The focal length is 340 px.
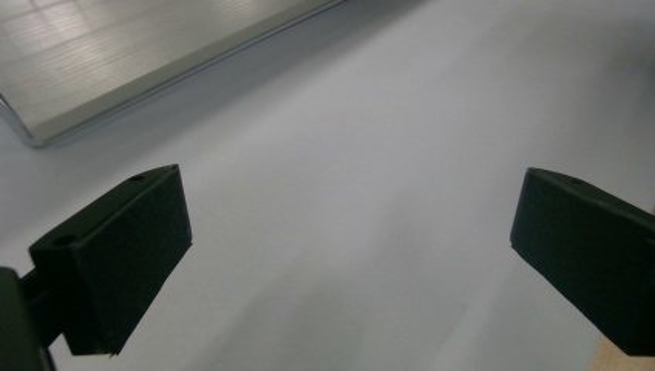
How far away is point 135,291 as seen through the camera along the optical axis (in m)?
0.070

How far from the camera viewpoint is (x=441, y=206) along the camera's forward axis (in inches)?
6.54

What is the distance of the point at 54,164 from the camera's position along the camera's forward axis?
0.171m

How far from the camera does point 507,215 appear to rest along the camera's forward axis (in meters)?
0.164

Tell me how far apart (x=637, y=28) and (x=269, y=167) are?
0.328m

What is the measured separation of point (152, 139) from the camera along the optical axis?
18.4 cm

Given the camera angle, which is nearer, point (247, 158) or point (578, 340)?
point (578, 340)

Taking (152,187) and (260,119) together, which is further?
(260,119)

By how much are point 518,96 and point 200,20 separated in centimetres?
22.0

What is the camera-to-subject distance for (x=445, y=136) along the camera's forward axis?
19.5 cm

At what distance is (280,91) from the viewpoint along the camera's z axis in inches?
8.31

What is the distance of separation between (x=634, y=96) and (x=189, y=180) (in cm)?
28.7

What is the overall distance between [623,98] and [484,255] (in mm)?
171

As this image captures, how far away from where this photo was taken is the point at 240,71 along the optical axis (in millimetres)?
222

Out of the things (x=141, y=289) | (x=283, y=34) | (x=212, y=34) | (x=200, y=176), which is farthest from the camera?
(x=283, y=34)

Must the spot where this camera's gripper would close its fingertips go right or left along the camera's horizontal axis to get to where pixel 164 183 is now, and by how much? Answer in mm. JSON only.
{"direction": "left", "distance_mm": 50}

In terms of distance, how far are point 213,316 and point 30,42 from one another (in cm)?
21.4

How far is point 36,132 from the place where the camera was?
168 millimetres

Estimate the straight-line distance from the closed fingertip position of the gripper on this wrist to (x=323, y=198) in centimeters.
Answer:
5.6

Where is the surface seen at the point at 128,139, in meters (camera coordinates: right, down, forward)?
(-0.109, -0.025, 0.183)

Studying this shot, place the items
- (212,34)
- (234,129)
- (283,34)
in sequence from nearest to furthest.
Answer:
(234,129) → (212,34) → (283,34)

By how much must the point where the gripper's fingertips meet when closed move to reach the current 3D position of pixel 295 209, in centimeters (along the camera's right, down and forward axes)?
(-2.5, 0.9, 5.0)

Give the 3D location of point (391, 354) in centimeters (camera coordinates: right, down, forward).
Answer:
(2.4, 6.3, 12.5)

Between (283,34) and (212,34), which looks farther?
(283,34)

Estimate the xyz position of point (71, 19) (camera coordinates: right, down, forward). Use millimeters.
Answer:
(-173, -113, 226)

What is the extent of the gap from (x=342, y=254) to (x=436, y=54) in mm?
171

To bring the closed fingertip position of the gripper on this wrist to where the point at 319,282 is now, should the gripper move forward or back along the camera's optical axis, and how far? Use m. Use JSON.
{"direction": "forward", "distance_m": 0.029}
